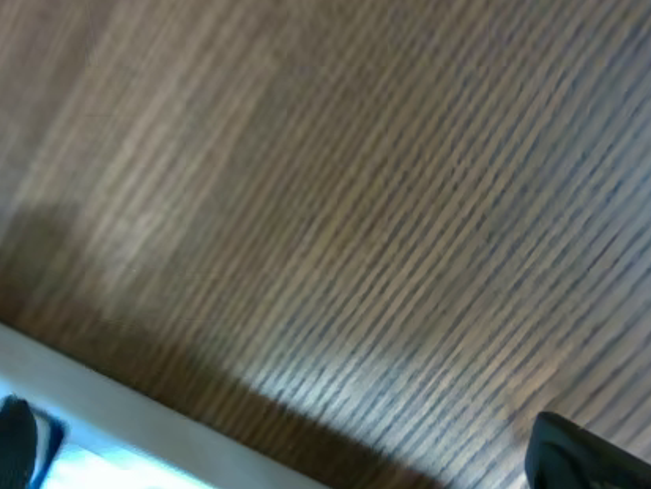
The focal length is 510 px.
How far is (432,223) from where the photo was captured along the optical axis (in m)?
0.103

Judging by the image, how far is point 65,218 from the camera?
0.372ft

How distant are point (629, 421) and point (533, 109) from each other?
0.063 m

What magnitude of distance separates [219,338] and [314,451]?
1.29 inches

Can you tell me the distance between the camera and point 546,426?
9.3cm

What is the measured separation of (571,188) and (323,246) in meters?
0.048

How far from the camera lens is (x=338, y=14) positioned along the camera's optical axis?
3.93 inches

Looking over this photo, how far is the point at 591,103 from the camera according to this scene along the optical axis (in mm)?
96

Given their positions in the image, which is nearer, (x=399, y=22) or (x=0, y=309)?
(x=399, y=22)

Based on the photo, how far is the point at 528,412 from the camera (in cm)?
10.6

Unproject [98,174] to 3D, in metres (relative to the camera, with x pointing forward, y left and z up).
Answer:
(0.111, 0.051, 0.016)

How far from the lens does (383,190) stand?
10.3cm

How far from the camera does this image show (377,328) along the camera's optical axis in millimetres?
107

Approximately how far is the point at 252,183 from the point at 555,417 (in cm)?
7.1

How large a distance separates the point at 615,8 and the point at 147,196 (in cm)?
9.6

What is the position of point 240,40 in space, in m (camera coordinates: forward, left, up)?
(0.103, 0.017, 0.041)

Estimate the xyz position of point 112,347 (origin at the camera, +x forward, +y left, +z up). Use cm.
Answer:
(11.6, 5.0, -2.4)

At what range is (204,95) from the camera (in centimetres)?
10.5
